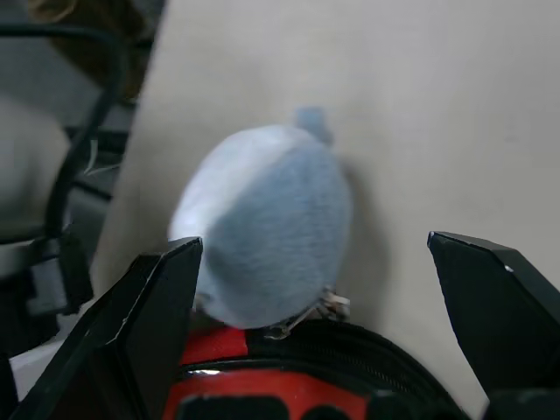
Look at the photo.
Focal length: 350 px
Estimate the distance from the camera to point (310, 288). Use centimetres. Roughly is fine. Answer in JSON.
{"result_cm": 12}
What's the distance to point (34, 340) from the camera position, in centimetres? Roughly is fine. Answer in JSON.
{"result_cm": 12}
Of point (241, 359) and point (532, 360), which one is farther from the camera? Answer in JSON.
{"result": "point (241, 359)"}
Quick one: depth of point (522, 266), in centimetres? Roughly is fine. Answer in JSON.
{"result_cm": 7}
Length of the straight line joining point (34, 340) and point (241, 359), in centimetres? Roughly is fine. Answer in JSON.
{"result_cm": 8}
Let me check the distance from point (522, 266) to point (532, 360). Use centimetres. Roughly is fine. Answer in JSON.
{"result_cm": 2}
